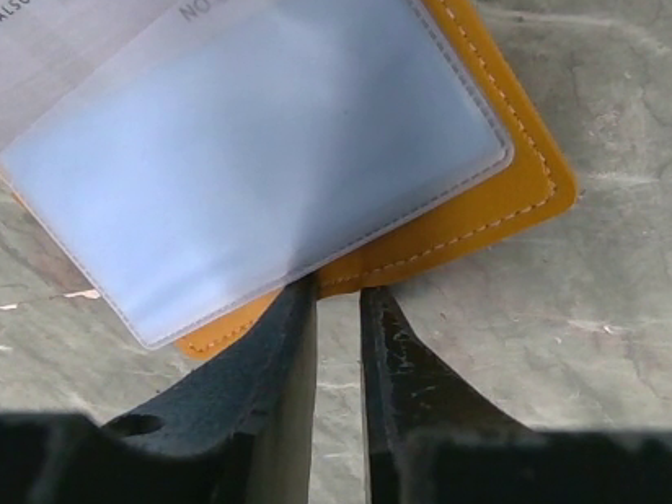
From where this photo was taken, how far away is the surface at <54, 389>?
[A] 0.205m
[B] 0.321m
[A] 0.205m
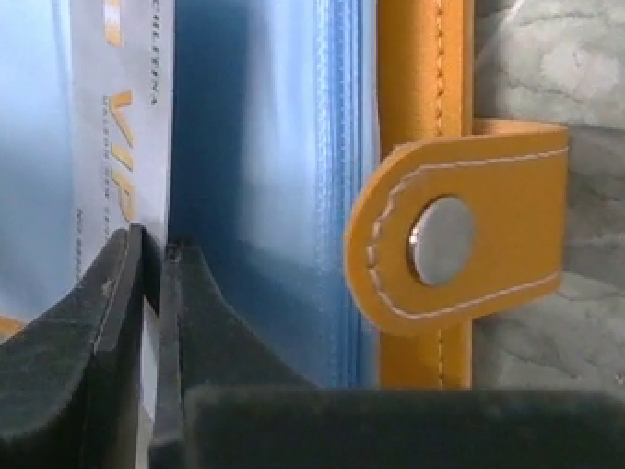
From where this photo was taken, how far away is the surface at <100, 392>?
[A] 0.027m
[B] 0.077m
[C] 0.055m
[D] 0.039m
[B] 0.077m
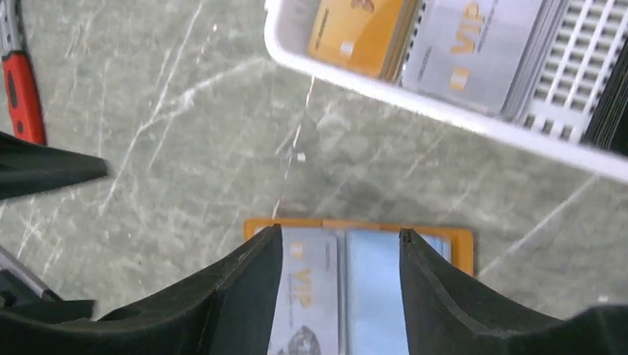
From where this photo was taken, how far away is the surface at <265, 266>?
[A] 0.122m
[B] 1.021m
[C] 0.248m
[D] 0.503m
[A] 0.122m
